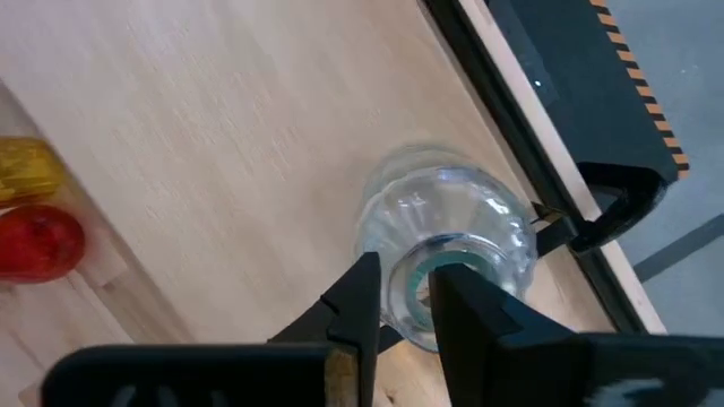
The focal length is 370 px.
Input: Which lies at the greater depth: the surface at [695, 141] or the surface at [59, 219]? Tell me briefly.
Output: The more distant is the surface at [695, 141].
Input: Which lies at the greater depth: the surface at [475, 305] or the surface at [32, 230]? Tell me briefly.
Output: The more distant is the surface at [32, 230].
Input: Which lies at the greater depth: the surface at [567, 208] or the surface at [244, 200]? Tell me briefly.
Output: The more distant is the surface at [567, 208].
Input: What depth would a depth sensor at the camera report for the surface at [210, 24] in inches? Tell me briefly.
Output: The surface at [210, 24] sits about 7.2 inches away.
Input: How far apart, point to point, are the surface at [567, 208] and the surface at [475, 305] in inches? Tell me briefly.
Output: The distance is about 12.2 inches.
